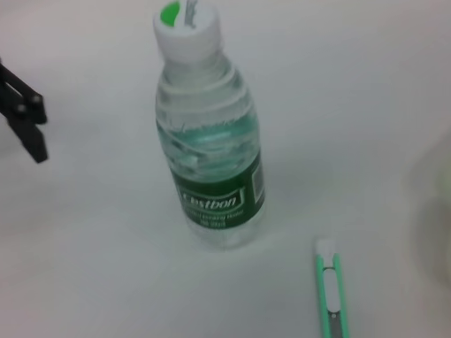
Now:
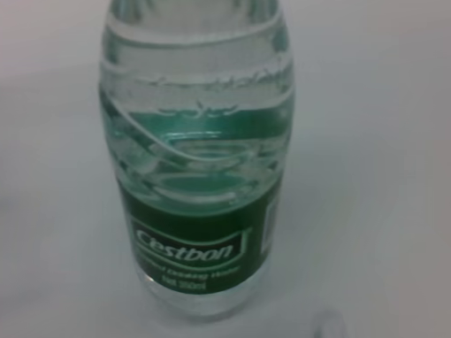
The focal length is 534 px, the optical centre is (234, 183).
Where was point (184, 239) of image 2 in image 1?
[208, 195]
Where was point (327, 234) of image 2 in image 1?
[306, 190]
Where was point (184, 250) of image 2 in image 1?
[209, 202]
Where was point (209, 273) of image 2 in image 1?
[225, 216]
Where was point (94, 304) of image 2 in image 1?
[162, 244]
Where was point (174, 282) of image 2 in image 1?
[207, 223]
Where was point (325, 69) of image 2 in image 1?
[307, 75]
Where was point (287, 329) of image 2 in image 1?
[281, 249]
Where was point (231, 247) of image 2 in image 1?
[235, 198]
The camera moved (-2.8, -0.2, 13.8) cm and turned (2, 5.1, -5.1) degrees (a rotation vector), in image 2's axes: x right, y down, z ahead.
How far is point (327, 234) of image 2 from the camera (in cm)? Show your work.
Same point in image 1: (306, 190)
Lens distortion: small
Corrected for the turn = (306, 190) rotated by (-2, -5.1, 5.1) degrees = (256, 213)
Shift in x = 256 - 327 = -71 px
Pixels from centre = 256 - 234 = 22 px
Depth = (focal length × move right - pixels from centre × move ahead) / shift = (534 × (-2.8) - 22 × 13.8) / (-71) = (-1495.2 - 303.6) / (-71) = -1798.8 / (-71) = 25.3 cm
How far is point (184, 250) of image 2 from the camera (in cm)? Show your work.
Same point in image 1: (209, 202)
Lens distortion: small
Corrected for the turn = (209, 202) rotated by (-2, -5.1, 5.1) degrees = (159, 216)
Shift in y = 216 - 250 = -34 px
Pixels from centre = 216 - 183 = 33 px
Depth = (focal length × move down - pixels from centre × move ahead) / shift = (534 × (-0.2) - 33 × 13.8) / (-34) = (-106.8 - 455.4) / (-34) = -562.2 / (-34) = 16.5 cm
